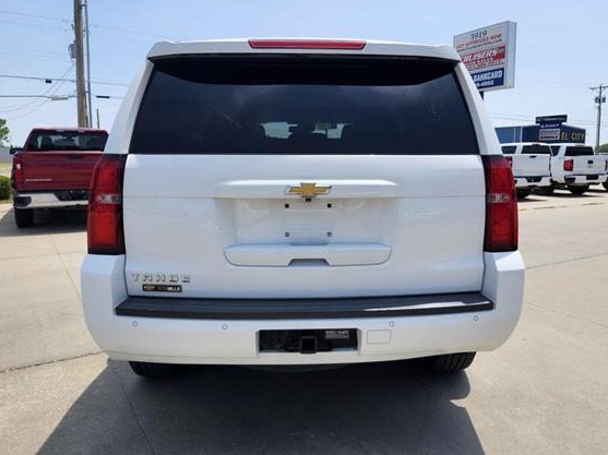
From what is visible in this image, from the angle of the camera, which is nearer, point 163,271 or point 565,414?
point 163,271

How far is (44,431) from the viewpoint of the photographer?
8.94ft

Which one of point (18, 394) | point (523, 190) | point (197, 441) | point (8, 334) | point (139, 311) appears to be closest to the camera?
point (139, 311)

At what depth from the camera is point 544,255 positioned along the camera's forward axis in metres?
7.46

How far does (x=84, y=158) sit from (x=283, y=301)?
834 cm

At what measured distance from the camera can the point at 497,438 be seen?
2613mm

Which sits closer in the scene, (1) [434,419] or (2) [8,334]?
(1) [434,419]

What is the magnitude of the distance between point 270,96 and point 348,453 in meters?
1.90

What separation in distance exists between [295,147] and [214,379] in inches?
72.5

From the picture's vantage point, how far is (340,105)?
2423mm

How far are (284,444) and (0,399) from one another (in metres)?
1.90

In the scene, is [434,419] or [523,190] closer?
[434,419]

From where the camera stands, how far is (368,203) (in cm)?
231

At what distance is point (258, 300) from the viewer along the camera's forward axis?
2.27 metres

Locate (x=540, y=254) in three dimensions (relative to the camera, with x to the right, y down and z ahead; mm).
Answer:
(3861, 443, 7553)

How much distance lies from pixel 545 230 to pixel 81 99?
1932 centimetres

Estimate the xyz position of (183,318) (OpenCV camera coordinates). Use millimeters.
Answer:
(-544, 411, 2165)

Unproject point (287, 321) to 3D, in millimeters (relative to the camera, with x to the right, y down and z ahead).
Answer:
(-74, 428, 2162)

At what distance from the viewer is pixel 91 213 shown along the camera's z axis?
2.29 meters

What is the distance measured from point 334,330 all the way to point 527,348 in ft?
7.98

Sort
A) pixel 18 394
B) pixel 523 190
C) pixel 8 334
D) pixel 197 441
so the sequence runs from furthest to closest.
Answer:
pixel 523 190 > pixel 8 334 > pixel 18 394 > pixel 197 441

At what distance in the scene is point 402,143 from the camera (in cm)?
235

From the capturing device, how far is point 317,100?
7.98ft
